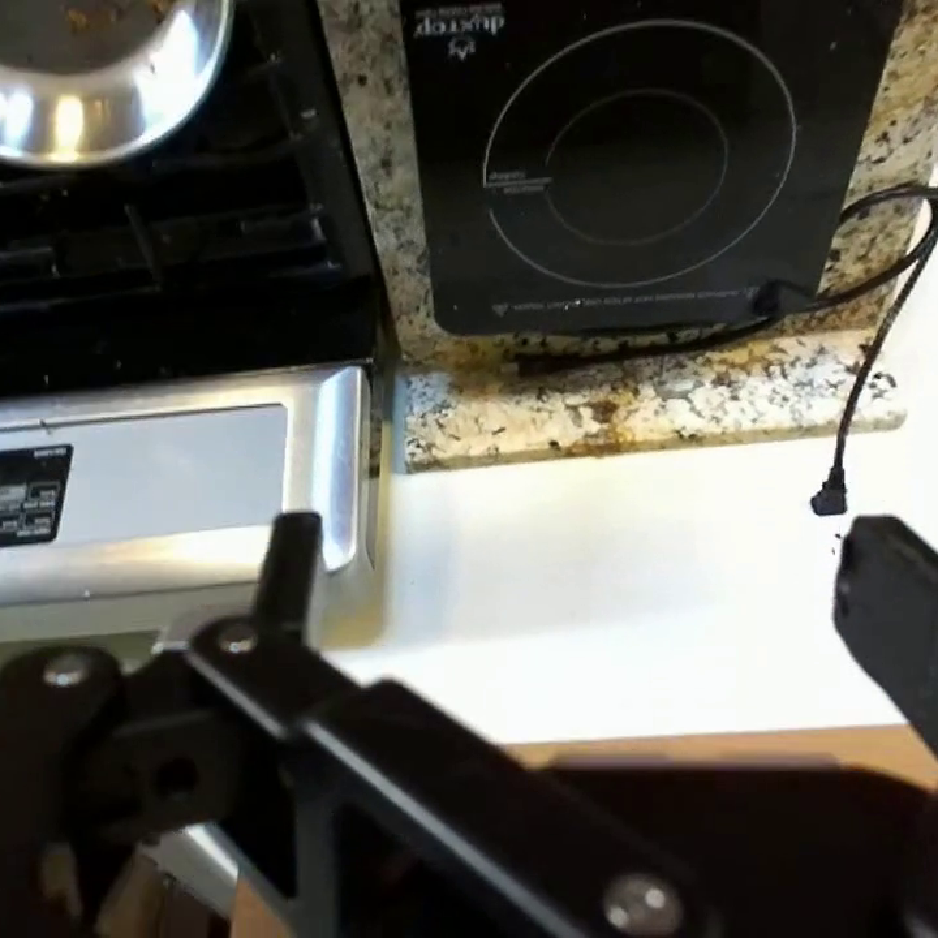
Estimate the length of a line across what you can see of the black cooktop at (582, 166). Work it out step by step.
Physical size ≈ 28.9 cm
Edges: (421, 166), (852, 166)
Size in pixels = 852 − 421 = 431 px
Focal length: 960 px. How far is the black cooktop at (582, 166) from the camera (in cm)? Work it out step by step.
Distance from the camera = focal length × physical size ÷ size in pixels = 960 × 28.9 ÷ 431 = 64.4 cm
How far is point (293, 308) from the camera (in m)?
0.782
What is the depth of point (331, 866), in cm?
10.1
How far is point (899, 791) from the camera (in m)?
0.092
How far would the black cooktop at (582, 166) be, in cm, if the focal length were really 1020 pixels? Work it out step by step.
Distance from the camera = focal length × physical size ÷ size in pixels = 1020 × 28.9 ÷ 431 = 68.4 cm
